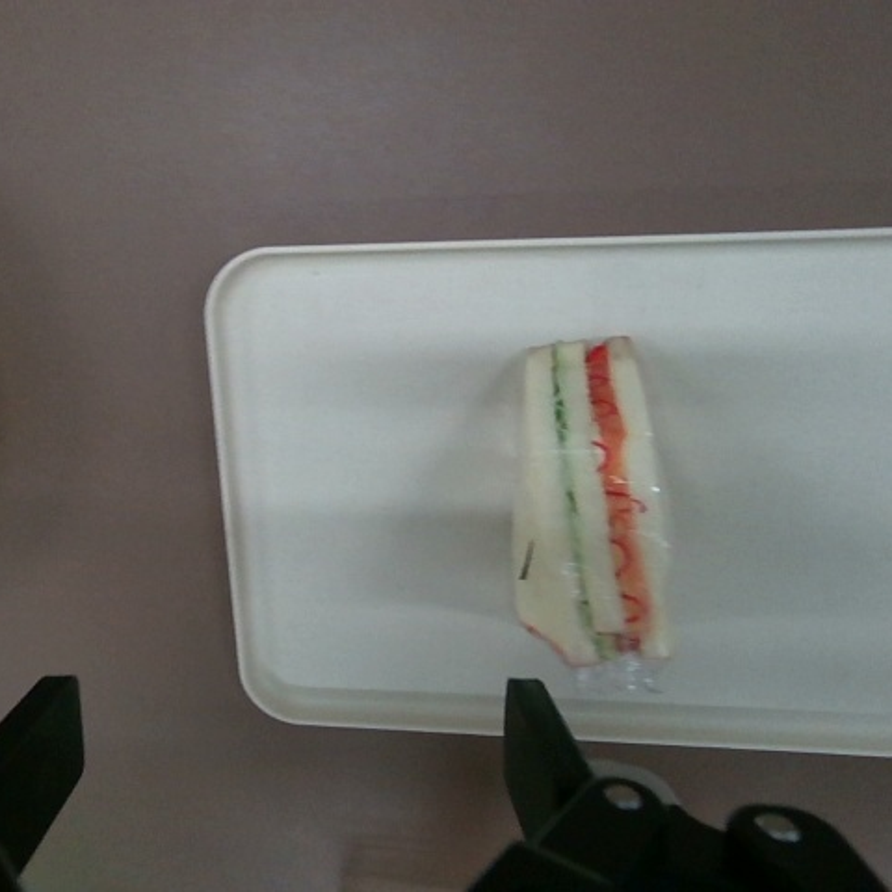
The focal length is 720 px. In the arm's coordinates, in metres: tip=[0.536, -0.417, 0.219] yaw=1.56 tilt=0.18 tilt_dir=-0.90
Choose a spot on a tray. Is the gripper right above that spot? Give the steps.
Tray: pixel (367, 467)
Where the gripper would land: (386, 442)
Error right in the picture ≈ -0.010 m
Error up in the picture ≈ -0.014 m
Picture right, in the arm's axes = (cos(yaw), sin(yaw)) = (cos(1.56), sin(1.56)) = (0.011, 1.000)
Picture up, in the arm's axes = (-sin(yaw), cos(yaw)) = (-1.000, 0.011)
Move = error right × picture right + error up × picture up = -0.010 × (0.011, 1.000) + (-0.014) × (-1.000, 0.011) = (0.014, -0.010) m
Target = tip + move = (0.536, -0.417) + (0.014, -0.010) = (0.550, -0.427) m
Length of the move = √(0.014² + (-0.010)²) = 0.017 m
Lined up (within 0.02 m)? 0.017 < 0.02, so yes
